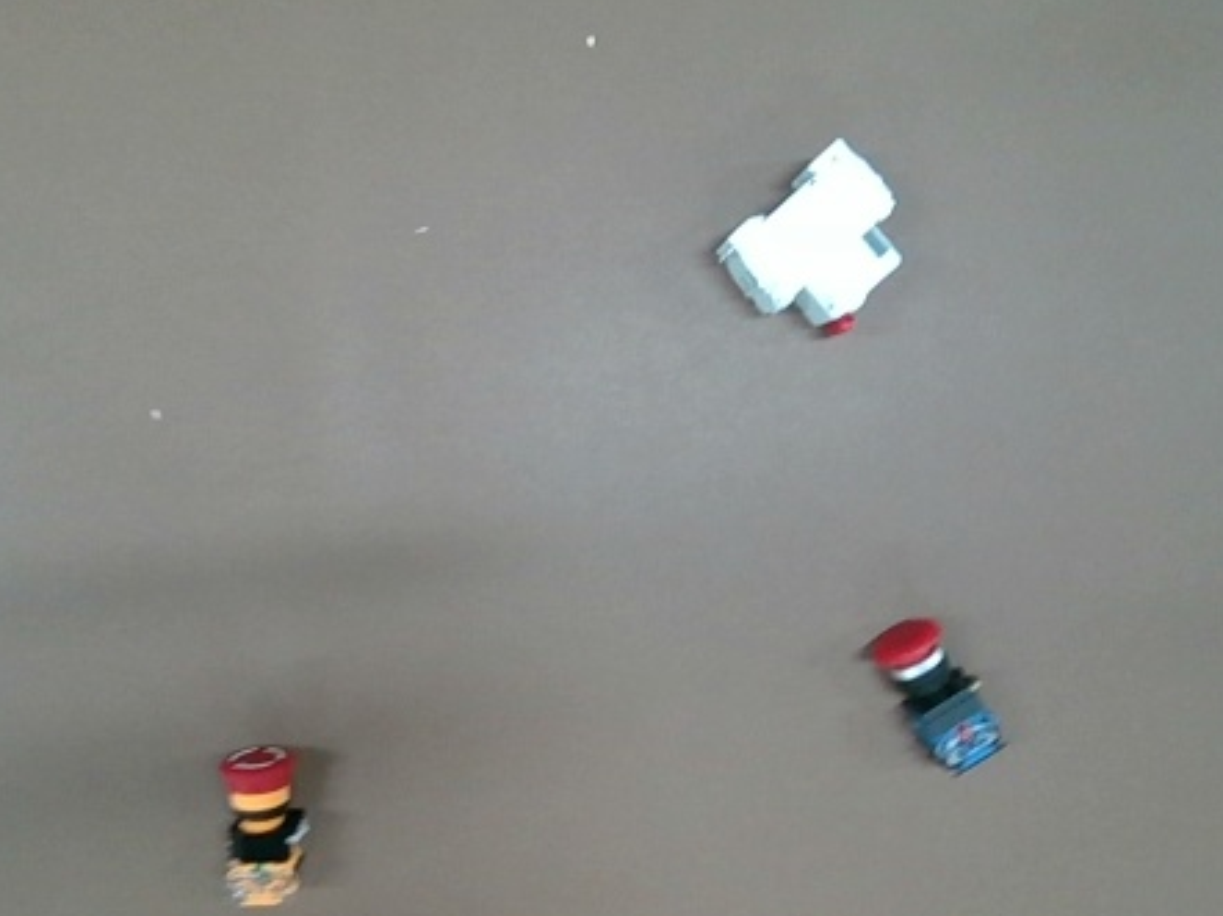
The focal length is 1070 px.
How far back from the lens is the white breaker? About 20.4 inches
The white breaker: how wide? About 3.3 inches
Let me know the depth of the red-and-yellow button. About 21.6 inches
How far is the white breaker near column 812, row 236 to the red-and-yellow button near column 261, row 823? About 15.9 inches
